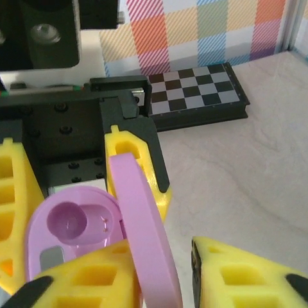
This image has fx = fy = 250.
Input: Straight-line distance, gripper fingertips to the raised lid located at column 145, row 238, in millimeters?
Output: ~35 mm
